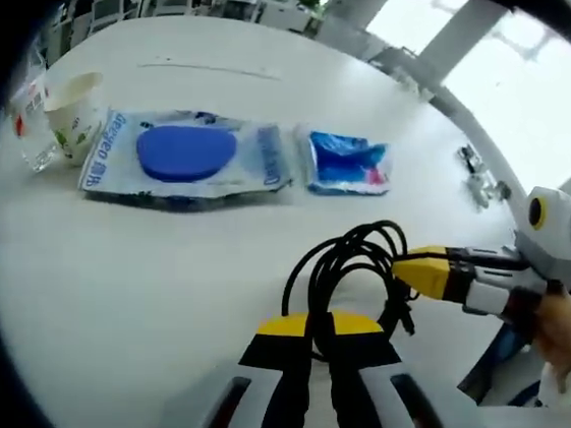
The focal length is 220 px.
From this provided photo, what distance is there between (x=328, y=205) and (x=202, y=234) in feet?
0.445

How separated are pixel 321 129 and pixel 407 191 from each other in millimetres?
175

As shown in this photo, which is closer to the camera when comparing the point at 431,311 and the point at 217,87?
the point at 431,311

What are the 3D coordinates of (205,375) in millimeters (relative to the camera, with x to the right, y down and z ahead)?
(-62, 113, 114)

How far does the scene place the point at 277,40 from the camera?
539 mm

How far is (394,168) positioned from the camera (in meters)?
0.337

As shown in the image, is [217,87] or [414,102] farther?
[414,102]

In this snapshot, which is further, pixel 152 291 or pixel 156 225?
pixel 156 225

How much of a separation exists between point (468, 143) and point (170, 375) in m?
1.710

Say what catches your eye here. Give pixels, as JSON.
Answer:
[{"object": "white table", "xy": [117, 265]}, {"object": "black cable", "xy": [346, 265]}]

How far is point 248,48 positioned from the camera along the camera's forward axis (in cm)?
42.2

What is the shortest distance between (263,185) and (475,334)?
0.406 m

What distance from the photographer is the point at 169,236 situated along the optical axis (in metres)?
0.159

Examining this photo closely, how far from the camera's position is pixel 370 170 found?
289 mm

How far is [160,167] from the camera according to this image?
0.569ft

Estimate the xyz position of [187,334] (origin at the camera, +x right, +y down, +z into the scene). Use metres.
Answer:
(-0.073, 0.085, 0.126)

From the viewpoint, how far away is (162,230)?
0.523 feet

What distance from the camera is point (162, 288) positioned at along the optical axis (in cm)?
13.7
